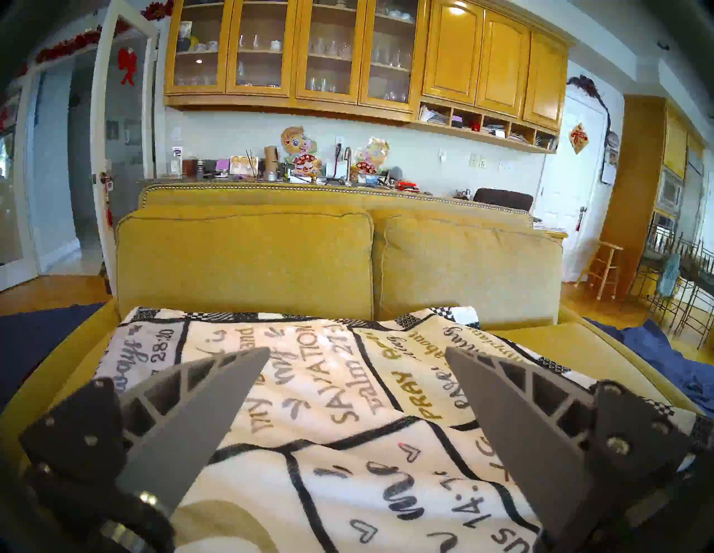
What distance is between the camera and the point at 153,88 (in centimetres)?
163.1

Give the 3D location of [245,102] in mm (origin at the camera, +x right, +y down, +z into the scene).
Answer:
(-722, -1137, 1612)

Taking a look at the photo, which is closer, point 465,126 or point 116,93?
point 116,93

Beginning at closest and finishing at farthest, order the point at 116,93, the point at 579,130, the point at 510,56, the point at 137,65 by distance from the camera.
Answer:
the point at 116,93
the point at 137,65
the point at 510,56
the point at 579,130

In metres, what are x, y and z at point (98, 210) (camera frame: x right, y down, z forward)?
(-1.460, -0.380, 1.276)

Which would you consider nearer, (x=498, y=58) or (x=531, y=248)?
(x=531, y=248)

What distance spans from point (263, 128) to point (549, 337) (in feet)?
7.103

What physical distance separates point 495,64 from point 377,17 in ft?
3.083

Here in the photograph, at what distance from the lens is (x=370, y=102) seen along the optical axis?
5.770 ft

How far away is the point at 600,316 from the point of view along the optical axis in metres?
2.272

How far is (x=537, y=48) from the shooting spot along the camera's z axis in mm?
1708

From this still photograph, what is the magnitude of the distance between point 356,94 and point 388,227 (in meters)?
1.491

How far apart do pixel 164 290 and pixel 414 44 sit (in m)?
2.132

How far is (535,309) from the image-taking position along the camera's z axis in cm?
75.4

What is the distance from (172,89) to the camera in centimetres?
147.4

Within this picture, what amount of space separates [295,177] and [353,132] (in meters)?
0.699

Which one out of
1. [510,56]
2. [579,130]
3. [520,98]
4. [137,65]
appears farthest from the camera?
[579,130]

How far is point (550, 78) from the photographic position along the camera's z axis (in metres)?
1.827

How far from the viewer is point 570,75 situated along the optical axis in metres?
2.079

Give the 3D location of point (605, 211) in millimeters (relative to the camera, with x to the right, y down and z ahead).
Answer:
(2961, -782, 2767)

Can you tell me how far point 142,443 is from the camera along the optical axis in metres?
0.051

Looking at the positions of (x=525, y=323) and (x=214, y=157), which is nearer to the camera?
(x=525, y=323)

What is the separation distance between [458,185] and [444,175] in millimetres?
167
